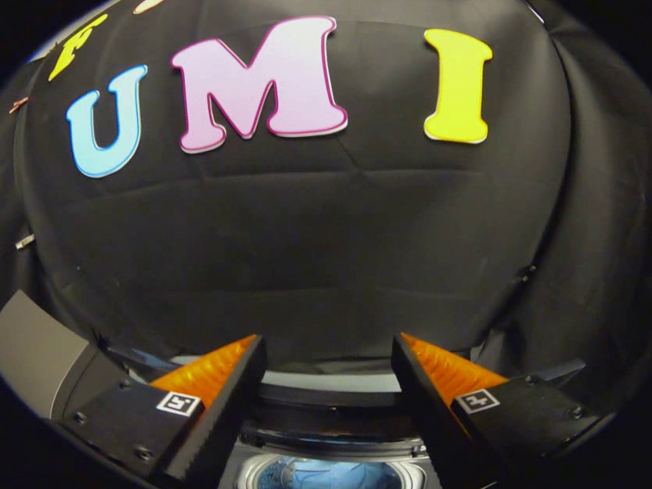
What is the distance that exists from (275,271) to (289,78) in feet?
1.705

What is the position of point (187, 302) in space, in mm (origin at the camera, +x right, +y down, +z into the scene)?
(-452, 219, 714)

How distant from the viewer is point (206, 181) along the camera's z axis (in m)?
0.509

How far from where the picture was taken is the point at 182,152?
46.7 cm

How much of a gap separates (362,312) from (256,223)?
0.427m

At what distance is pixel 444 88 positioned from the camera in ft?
1.247

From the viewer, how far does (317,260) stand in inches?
24.36

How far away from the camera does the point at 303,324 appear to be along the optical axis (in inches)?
30.00

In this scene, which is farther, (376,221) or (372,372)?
(372,372)

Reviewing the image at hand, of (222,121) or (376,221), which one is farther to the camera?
(376,221)

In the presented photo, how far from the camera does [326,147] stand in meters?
0.468

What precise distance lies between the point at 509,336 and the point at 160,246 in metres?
1.239

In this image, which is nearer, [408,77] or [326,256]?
[408,77]

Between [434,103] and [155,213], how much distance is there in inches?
28.44

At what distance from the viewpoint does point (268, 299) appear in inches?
27.46

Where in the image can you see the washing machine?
[59,358]

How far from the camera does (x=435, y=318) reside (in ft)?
2.472

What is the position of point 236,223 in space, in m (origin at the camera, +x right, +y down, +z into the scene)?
(-0.210, -0.056, 0.565)
